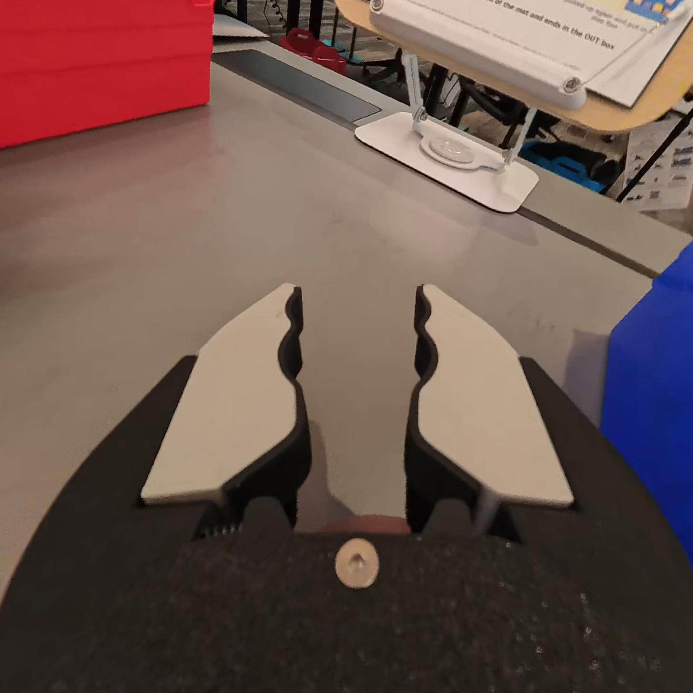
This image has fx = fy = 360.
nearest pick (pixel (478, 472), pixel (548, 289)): pixel (478, 472)
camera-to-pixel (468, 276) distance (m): 0.30
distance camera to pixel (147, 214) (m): 0.27
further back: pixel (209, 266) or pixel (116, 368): pixel (209, 266)
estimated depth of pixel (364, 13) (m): 0.32
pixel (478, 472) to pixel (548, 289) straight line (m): 0.31
